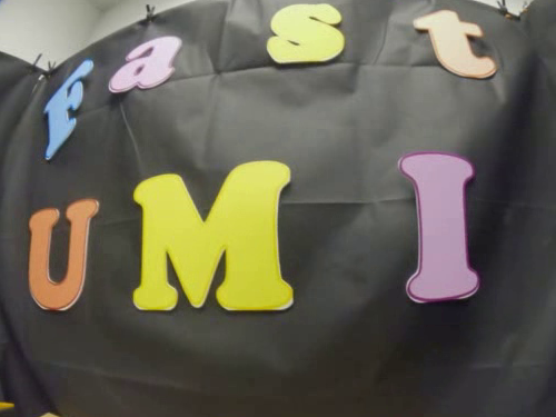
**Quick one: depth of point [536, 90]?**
74.2 centimetres

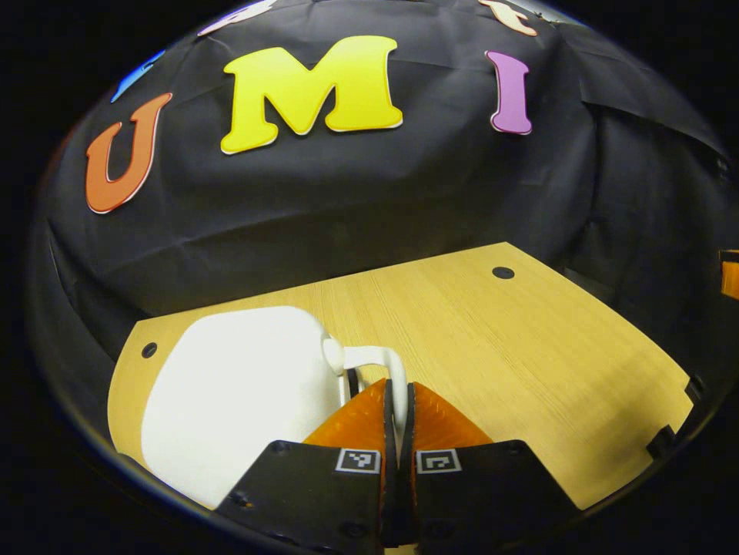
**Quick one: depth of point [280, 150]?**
38.3 centimetres

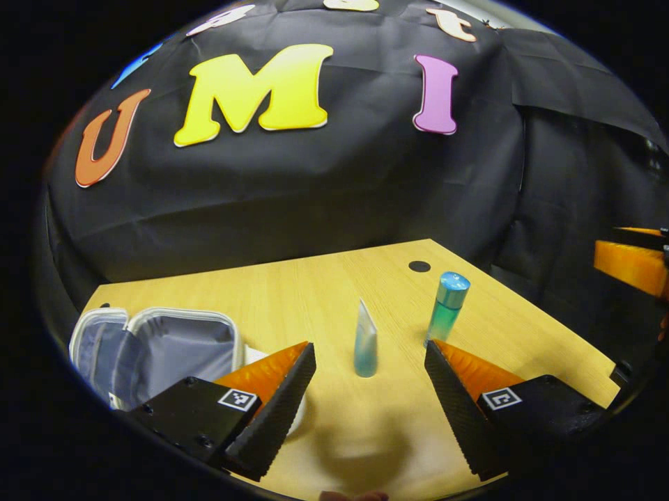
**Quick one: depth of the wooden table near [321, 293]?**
41.3 centimetres

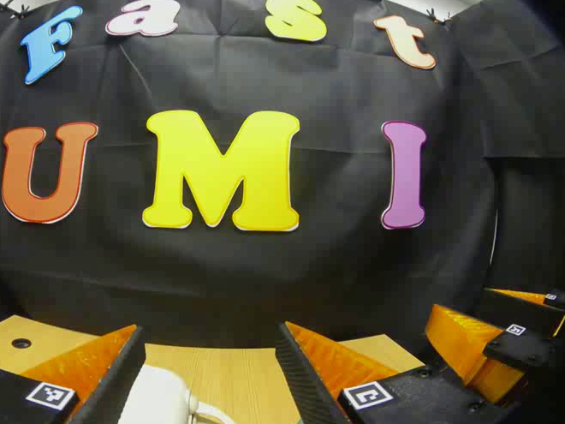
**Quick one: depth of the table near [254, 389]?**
42.7 centimetres

